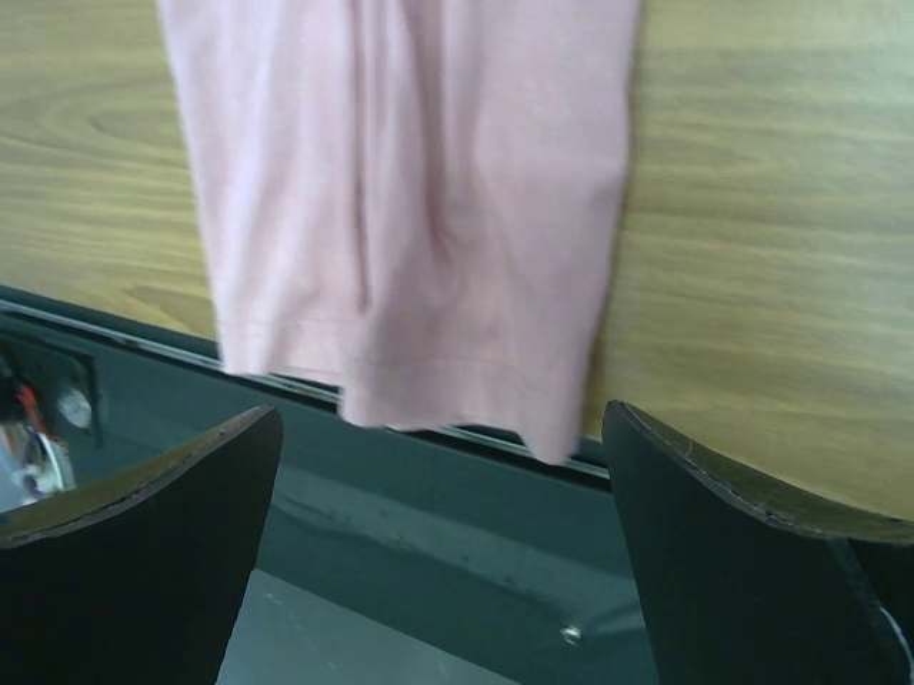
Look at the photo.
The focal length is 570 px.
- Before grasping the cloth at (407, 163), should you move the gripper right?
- No.
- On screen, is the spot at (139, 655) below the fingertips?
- Yes.
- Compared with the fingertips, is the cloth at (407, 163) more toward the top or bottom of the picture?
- Top.
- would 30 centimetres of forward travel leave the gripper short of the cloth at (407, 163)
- No.
